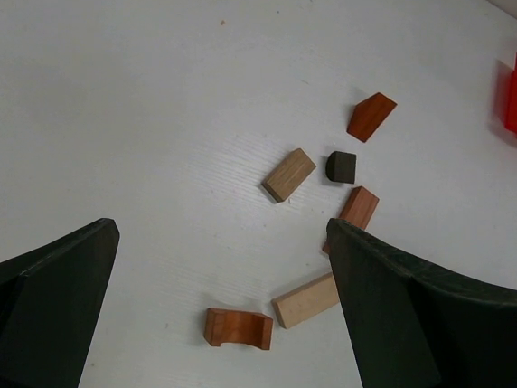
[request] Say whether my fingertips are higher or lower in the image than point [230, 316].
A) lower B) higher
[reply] B
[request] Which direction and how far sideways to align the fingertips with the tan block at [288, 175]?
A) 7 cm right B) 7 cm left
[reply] A
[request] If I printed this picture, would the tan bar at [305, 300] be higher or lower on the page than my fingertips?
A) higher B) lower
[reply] B
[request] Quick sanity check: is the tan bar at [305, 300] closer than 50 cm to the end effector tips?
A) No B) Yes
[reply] B
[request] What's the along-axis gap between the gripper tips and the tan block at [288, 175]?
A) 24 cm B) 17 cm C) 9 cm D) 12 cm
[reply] B
